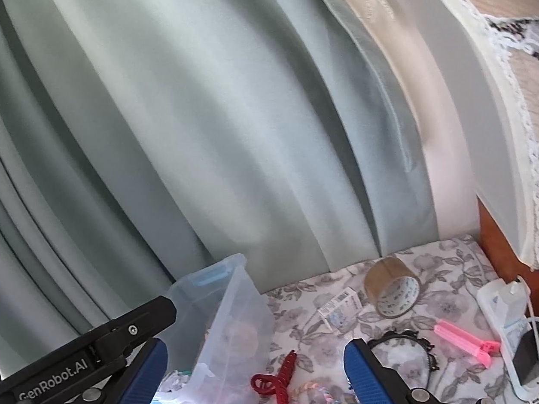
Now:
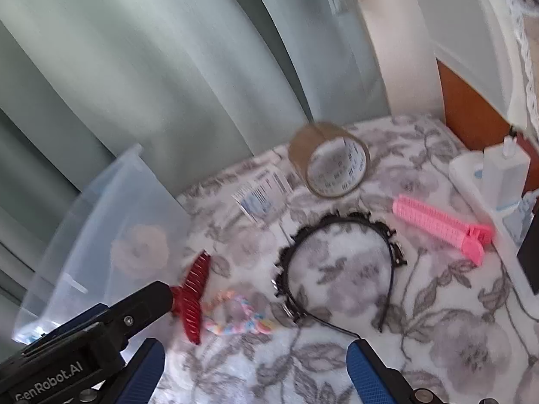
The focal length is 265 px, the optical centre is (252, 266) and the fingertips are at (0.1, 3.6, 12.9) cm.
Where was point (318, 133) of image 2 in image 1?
[387, 271]
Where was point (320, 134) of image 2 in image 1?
[389, 272]
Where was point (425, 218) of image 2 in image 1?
[454, 337]
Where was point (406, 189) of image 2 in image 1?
[445, 311]
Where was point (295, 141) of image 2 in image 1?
[369, 274]
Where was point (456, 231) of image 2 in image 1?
[474, 346]
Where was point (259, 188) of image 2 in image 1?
[339, 307]
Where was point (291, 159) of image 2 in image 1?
[365, 287]
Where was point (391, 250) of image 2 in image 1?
[430, 359]
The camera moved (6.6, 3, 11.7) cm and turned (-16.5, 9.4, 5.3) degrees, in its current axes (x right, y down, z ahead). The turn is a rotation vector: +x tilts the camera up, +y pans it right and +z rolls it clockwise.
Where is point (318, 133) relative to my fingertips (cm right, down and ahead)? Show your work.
Match in image 1: (387, 271)
Lens distortion: too large to triangulate
Depth by eye: about 25.6 cm
Right of the camera: about 7.3 cm
Down from the camera: about -14.5 cm
Offset = (right, down, depth) - fingertips = (7.3, -14.5, 25.6) - (0.1, 3.6, 12.9) = (7.2, -18.1, 12.7) cm
Between the fingers? no
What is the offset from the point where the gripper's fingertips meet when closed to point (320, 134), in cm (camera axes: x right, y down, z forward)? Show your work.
Match in image 1: (389, 272)
Lens distortion: too large to triangulate
Depth by eye: about 25.3 cm
Right of the camera: about 7.4 cm
Down from the camera: about -14.2 cm
Offset = (right, down, depth) - fingertips = (7.4, -14.2, 25.3) - (0.1, 3.6, 12.9) = (7.3, -17.8, 12.4) cm
Between the fingers? no
